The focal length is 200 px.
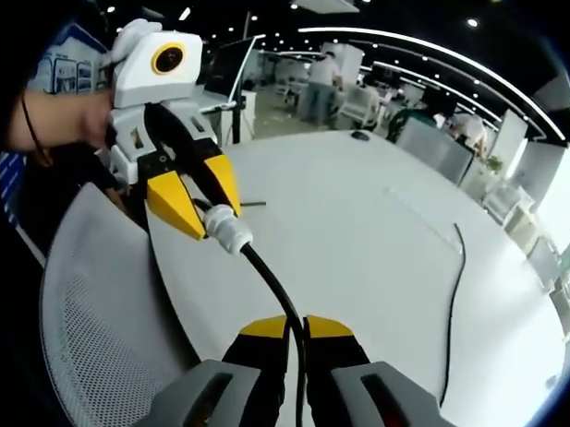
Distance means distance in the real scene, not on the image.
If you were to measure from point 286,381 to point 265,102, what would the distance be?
199.85 inches

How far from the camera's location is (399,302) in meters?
0.261

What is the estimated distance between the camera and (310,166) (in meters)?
0.569

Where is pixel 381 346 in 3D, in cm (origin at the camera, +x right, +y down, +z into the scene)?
(13.6, 18.8, 20.6)

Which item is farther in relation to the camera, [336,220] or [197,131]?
[336,220]

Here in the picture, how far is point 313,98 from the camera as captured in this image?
10.541 ft

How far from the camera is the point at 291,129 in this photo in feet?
10.245

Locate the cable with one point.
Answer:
(267,274)

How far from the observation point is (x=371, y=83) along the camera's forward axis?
8.816ft

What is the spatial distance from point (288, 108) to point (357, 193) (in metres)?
4.433

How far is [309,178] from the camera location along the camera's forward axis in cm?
51.3

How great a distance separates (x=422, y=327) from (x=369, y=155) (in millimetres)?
683

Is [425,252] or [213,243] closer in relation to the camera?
[213,243]

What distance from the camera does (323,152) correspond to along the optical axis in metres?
0.666

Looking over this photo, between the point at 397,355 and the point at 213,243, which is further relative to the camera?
the point at 213,243

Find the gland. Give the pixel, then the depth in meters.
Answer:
(227, 229), 0.113 meters

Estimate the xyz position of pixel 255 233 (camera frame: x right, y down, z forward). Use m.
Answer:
(-0.053, 0.036, 0.347)

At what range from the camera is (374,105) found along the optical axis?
2.493 meters

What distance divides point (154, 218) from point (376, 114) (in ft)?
11.087
